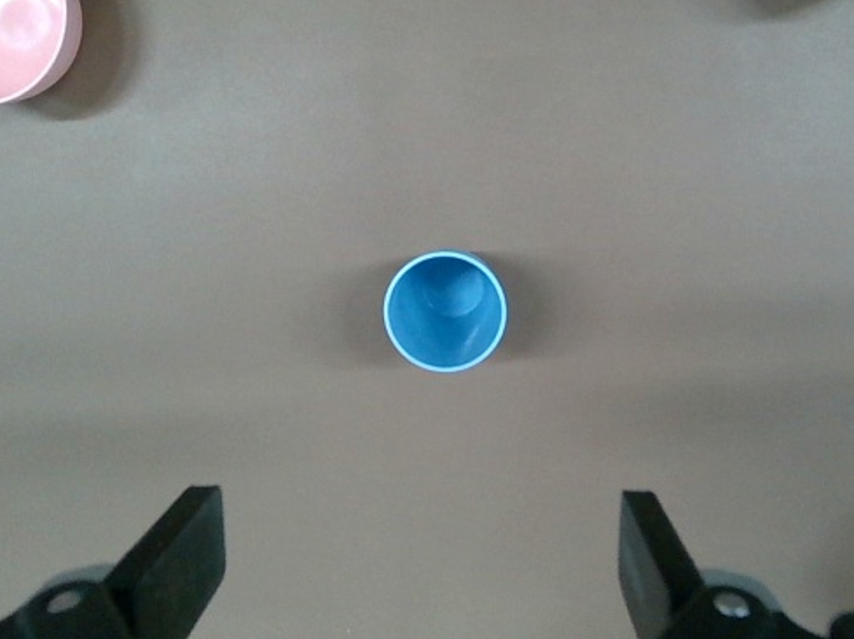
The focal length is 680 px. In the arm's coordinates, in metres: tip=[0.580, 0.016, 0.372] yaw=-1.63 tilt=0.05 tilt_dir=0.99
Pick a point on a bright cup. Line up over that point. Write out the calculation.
Bright cup: at (446, 301)
Spot straight below the gripper: (473, 292)
Gap right in the image ~ -0.022 m
Gap up in the image ~ -0.006 m
Image right, in the arm's axes = (cos(yaw), sin(yaw)) = (cos(-1.63), sin(-1.63)) = (-0.059, -0.998)
Image up, in the arm's axes = (-sin(yaw), cos(yaw)) = (0.998, -0.059)
Move = gap right * image right + gap up * image up = -0.022 * (-0.059, -0.998) + (-0.006) * (0.998, -0.059) = (-0.005, 0.022) m
Goal = tip + move = (0.580, 0.016) + (-0.005, 0.022) = (0.575, 0.038) m
Distance to move = sqrt((-0.005)**2 + 0.022**2) = 0.023 m
Lined up before moving (within 0.02 m)? 0.023 >= 0.02, so no
